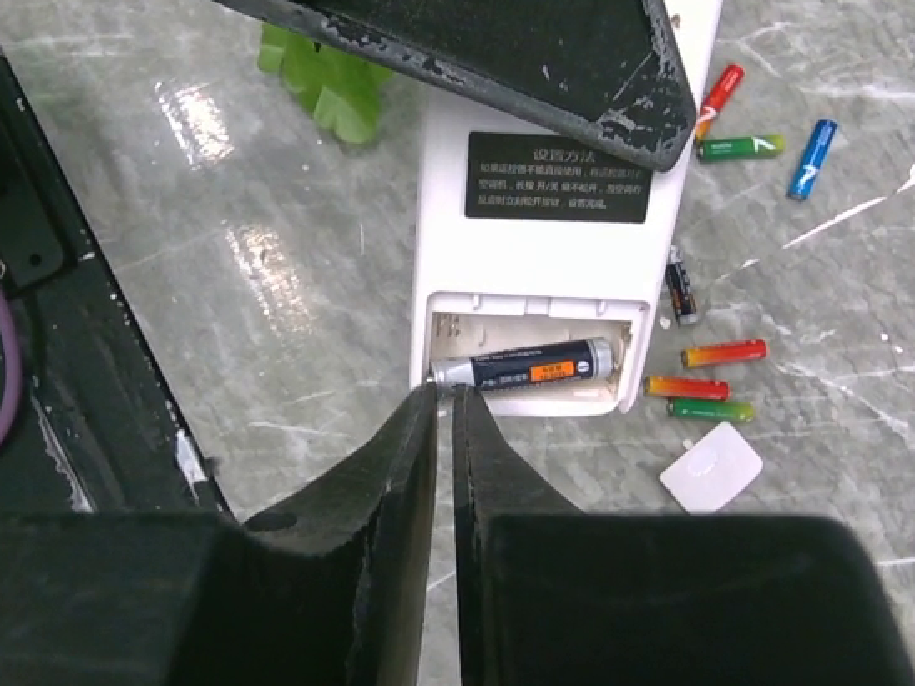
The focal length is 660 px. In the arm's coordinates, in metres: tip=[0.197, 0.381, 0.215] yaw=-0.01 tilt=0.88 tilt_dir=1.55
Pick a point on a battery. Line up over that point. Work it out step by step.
Battery: pixel (583, 359)
Going straight down, the gripper lands at: (444, 399)
Gap right in the image ≈ 0.032 m
Gap up in the image ≈ 0.009 m
Image right, in the arm's axes = (cos(yaw), sin(yaw)) = (cos(-0.01), sin(-0.01)) = (1.000, -0.010)
Image up, in the arm's axes = (-sin(yaw), cos(yaw)) = (0.010, 1.000)
Move = gap right × image right + gap up × image up = 0.032 × (1.000, -0.010) + 0.009 × (0.010, 1.000) = (0.032, 0.009) m
New position = tip + move = (0.197, 0.381) + (0.032, 0.009) = (0.229, 0.390) m
Distance to move = √(0.032² + 0.009²) = 0.033 m
Lined up before the move (within 0.02 m)? 0.033 ≥ 0.02, so no
